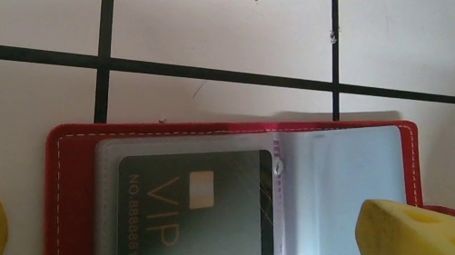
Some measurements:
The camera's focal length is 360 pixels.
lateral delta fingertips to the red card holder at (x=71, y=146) 3.1cm to the left
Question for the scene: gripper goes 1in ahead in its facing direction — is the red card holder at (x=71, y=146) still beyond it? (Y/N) N
